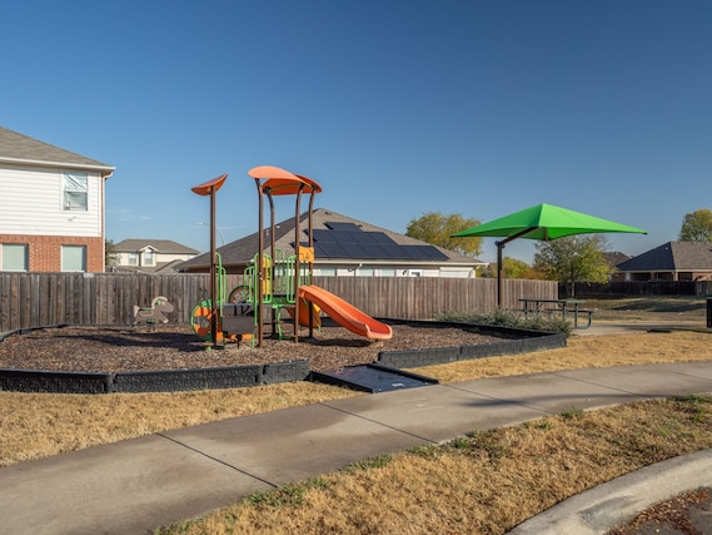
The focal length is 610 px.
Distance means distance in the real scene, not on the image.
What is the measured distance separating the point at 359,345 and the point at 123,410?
5951mm

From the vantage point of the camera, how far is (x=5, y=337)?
12.3 meters

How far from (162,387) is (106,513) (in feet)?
13.1

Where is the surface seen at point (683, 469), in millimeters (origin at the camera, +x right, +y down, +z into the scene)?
(2601, 1599, 4894)

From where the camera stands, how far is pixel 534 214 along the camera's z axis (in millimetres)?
16300

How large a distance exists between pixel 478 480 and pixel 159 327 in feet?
40.5

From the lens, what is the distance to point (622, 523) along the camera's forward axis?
164 inches

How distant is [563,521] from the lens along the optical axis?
388 centimetres

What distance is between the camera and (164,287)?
62.2 feet

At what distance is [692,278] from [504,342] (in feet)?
213

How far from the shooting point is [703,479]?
4957mm

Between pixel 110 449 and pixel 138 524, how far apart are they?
1.70 metres

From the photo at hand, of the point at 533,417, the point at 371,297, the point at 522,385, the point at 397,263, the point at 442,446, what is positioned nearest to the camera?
the point at 442,446

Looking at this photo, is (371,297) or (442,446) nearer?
(442,446)

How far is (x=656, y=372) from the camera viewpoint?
9.29 meters

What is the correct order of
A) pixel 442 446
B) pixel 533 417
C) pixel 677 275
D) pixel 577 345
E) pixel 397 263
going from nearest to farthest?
pixel 442 446, pixel 533 417, pixel 577 345, pixel 397 263, pixel 677 275

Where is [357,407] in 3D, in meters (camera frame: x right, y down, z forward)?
(0.01, 1.52, 6.67)

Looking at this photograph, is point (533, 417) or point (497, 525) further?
point (533, 417)

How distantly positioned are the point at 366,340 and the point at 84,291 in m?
9.57

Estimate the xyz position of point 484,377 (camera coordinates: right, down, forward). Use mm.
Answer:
(1801, 1539, 8599)

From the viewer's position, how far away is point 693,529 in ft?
13.5

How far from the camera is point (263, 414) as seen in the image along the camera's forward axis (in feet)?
21.1

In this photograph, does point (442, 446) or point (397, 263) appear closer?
point (442, 446)
